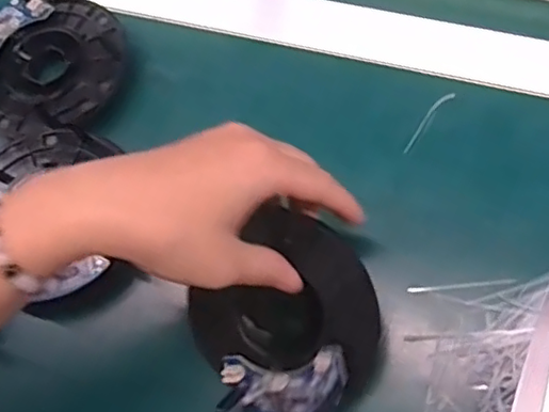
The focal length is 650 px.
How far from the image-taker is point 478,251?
13.60 inches

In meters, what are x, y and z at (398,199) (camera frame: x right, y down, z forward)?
(0.070, -0.004, 0.362)

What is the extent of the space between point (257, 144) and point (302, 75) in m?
0.14

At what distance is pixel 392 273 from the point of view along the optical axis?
0.35 m

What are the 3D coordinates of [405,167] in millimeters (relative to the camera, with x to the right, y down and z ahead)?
(76, -23, 369)

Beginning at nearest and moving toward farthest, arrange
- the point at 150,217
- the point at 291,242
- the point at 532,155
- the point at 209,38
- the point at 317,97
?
the point at 150,217
the point at 291,242
the point at 532,155
the point at 317,97
the point at 209,38

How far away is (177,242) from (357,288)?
8.8 centimetres

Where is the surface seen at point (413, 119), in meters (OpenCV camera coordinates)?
(0.084, -0.053, 0.382)

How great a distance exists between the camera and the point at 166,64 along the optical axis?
0.43 meters

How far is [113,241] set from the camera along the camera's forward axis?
262 millimetres

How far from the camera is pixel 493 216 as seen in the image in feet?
1.15

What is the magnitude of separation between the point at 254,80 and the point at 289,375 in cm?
19.0

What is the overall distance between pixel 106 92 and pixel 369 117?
16.5cm

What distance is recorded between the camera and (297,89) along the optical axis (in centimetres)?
40.8

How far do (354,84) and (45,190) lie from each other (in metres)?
0.21

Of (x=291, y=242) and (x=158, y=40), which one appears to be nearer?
(x=291, y=242)

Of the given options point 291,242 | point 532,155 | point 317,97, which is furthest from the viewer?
point 317,97

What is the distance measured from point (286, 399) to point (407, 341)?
0.228 ft

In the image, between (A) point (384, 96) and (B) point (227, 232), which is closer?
(B) point (227, 232)

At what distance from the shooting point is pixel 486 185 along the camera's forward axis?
0.36 m

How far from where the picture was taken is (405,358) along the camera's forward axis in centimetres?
33.4

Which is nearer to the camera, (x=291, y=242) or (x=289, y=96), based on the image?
(x=291, y=242)

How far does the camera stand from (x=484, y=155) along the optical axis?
36.5 centimetres
